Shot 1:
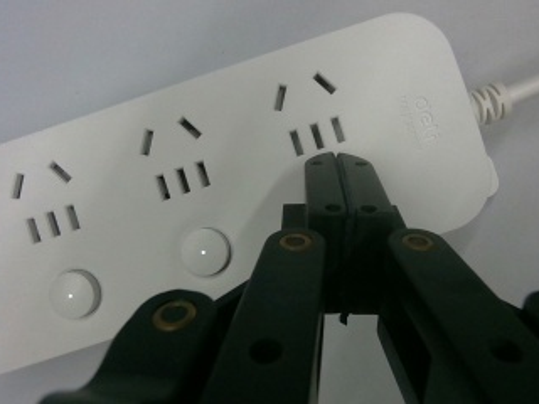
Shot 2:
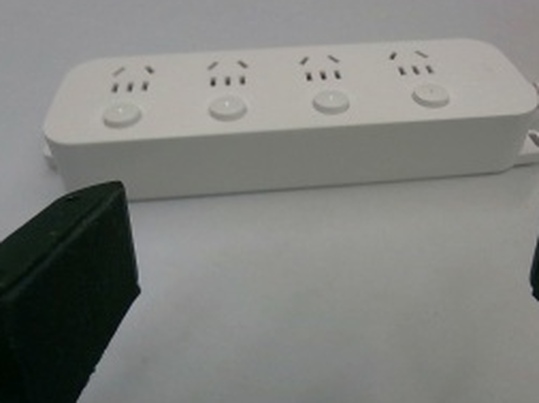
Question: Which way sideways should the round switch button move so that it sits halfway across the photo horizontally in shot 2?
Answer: Left.

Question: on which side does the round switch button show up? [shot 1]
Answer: Left.

